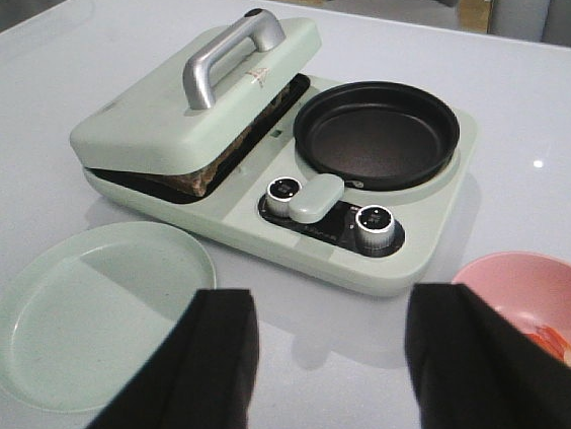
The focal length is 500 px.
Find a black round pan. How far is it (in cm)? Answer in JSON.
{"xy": [382, 136], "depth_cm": 52.1}
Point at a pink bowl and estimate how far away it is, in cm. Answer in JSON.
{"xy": [536, 289], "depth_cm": 40.4}
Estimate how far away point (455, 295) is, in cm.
10.5
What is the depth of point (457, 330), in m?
0.094
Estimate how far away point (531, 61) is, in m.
0.741
